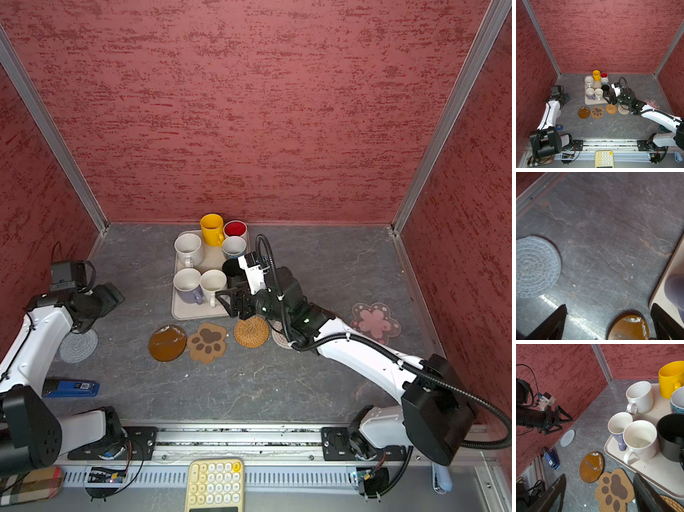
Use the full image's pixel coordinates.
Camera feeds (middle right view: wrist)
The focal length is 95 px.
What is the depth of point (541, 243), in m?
0.18
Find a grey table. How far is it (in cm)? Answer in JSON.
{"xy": [606, 230], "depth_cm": 22.1}
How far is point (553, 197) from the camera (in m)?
0.19
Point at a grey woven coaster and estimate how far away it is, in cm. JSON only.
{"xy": [528, 266], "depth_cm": 17.6}
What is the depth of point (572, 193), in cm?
20.1
